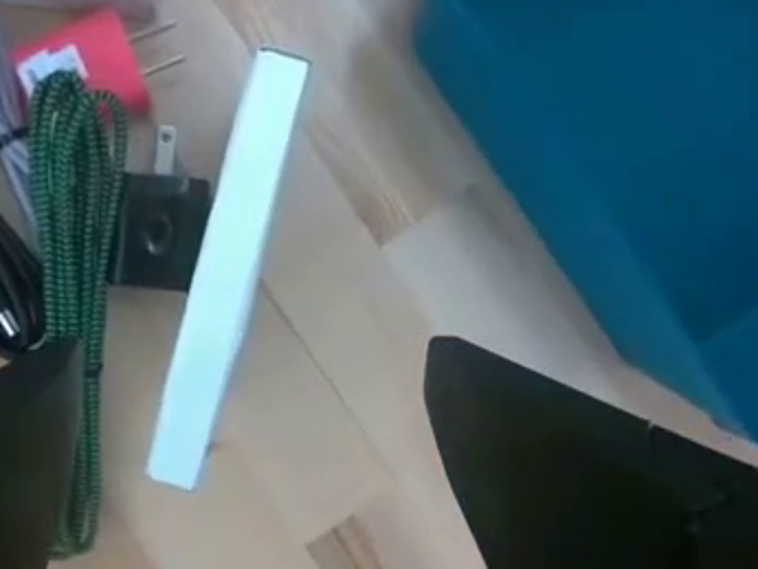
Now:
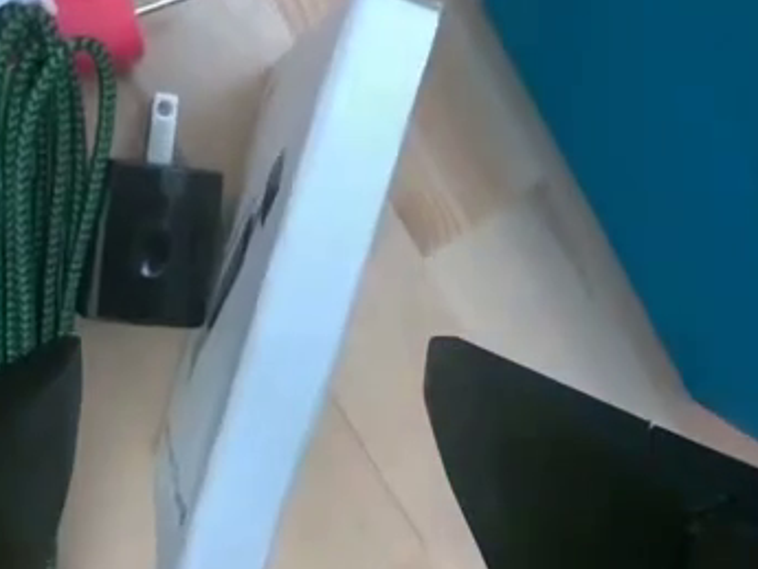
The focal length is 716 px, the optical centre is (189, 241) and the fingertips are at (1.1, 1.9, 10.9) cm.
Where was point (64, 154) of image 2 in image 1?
[95, 170]
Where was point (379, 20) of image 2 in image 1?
[266, 72]
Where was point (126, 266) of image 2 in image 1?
[140, 246]
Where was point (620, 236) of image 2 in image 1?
[540, 225]
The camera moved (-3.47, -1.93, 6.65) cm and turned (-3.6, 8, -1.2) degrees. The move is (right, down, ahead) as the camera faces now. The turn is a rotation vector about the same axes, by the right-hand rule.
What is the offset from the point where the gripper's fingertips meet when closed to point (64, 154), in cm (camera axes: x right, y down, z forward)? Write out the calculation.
Match in image 1: (95, 170)
Lens distortion: small
Without the rotation = (95, 170) rotated by (3.6, -8, 1.2) degrees = (-9, 118)
Parallax in x = -9 - 64 = -73 px
Pixels from centre = -9 - 189 = -198 px
Depth = (focal length * move right - pixels from centre * move ahead) / parallax = (716 * (-3.47) - (-198) * 6.65) / (-73) = (-2484.52 - (-1316.7)) / (-73) = -1167.82 / (-73) = 16.0 cm
Right of the camera = (x - centre x) * depth / focal length = (64 - 189) * 16.0 / 716 = -2.8 cm
Down from the camera = (y - centre y) * depth / focal length = (154 - 241) * 16.0 / 716 = -1.9 cm
From the fingertips = (right, down, depth) - fingertips = (-2.8, -1.9, 16.0) - (1.1, 1.9, 10.9) = (-3.9, -3.8, 5.1) cm
Between the fingers? no
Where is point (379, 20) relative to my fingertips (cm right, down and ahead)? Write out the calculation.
Match in image 1: (266, 72)
Lens distortion: small
Without the rotation = (266, 72) rotated by (3.6, -8, 1.2) degrees = (170, 25)
Parallax in x = 170 - 379 = -209 px
Pixels from centre = 170 - 189 = -19 px
Depth = (focal length * move right - pixels from centre * move ahead) / parallax = (716 * (-3.47) - (-19) * 6.65) / (-209) = (-2484.52 - (-126.35)) / (-209) = -2358.17 / (-209) = 11.3 cm
Right of the camera = (x - centre x) * depth / focal length = (379 - 189) * 11.3 / 716 = 3.0 cm
Down from the camera = (y - centre y) * depth / focal length = (20 - 241) * 11.3 / 716 = -3.5 cm
From the fingertips = (right, down, depth) - fingertips = (3.0, -3.5, 11.3) - (1.1, 1.9, 10.9) = (1.9, -5.4, 0.4) cm
Between the fingers? no
